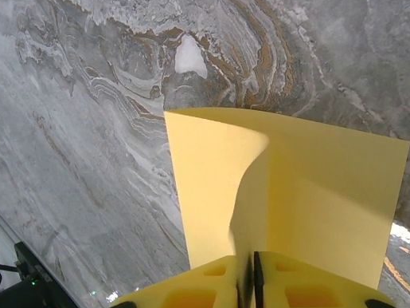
1. Say the move that gets the fingers lined up with the sheet at pixel x=334, y=198. Answer in cm. Count left and up as positive.
(-3.0, 1.0)
2. By how much should the gripper move forward to bring its tips level with the sheet at pixel x=334, y=198 in cm?
2.2
